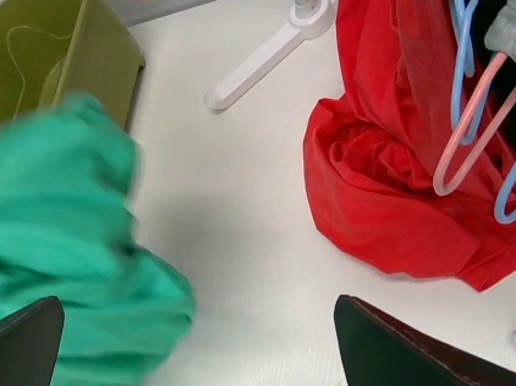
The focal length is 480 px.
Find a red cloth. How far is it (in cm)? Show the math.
Pixel: (374, 141)
Edges: (339, 3), (469, 284)
Span in the image = √((469 - 339)² + (284 - 3)²) = 310 px
Real span ≈ 31.0 cm
Distance from the camera = focal length × real span / span in the image = 480 × 31.0 / 310 = 48.0 cm
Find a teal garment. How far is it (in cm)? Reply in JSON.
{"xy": [26, 211], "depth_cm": 32.1}
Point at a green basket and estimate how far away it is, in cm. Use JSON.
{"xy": [54, 40], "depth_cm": 88.1}
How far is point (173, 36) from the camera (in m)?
0.82
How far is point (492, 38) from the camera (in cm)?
19.8
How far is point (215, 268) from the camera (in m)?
0.62
